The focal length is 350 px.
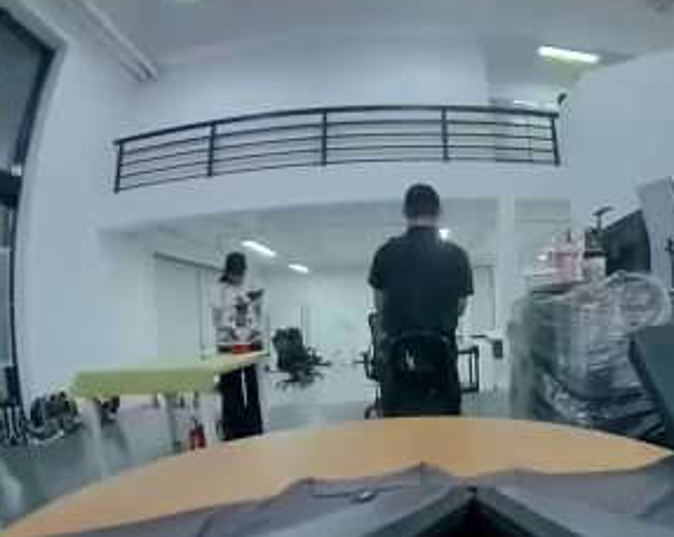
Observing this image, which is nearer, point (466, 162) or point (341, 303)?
point (466, 162)

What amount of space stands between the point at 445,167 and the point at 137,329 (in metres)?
5.023

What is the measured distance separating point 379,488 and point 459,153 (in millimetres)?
4507

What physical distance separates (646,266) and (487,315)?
604.0 cm

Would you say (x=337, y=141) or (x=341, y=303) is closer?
(x=337, y=141)

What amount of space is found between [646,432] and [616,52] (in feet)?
20.441

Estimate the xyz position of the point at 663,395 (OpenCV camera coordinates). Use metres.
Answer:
(0.577, 0.229, 0.434)

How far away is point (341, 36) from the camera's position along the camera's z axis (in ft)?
15.868

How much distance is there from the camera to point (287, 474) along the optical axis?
0.553 meters

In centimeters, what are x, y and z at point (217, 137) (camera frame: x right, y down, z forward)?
(-164.7, -174.0, 489.3)

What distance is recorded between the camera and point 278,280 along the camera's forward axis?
27.235ft

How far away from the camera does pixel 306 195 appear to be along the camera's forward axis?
444.0 cm

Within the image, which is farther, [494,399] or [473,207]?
[473,207]

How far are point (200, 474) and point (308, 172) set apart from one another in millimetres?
4180

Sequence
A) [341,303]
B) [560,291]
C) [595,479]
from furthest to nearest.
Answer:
1. [341,303]
2. [560,291]
3. [595,479]

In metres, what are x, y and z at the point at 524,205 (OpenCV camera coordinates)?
(2.282, -0.859, 4.003)

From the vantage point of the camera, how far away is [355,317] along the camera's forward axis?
789.4 centimetres

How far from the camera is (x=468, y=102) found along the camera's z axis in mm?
4385

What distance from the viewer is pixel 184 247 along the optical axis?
692.8cm

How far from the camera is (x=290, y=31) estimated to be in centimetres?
489.2

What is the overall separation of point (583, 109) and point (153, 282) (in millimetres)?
6702

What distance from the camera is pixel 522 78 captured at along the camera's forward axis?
206.60 inches

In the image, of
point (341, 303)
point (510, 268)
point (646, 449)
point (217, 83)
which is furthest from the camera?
point (341, 303)
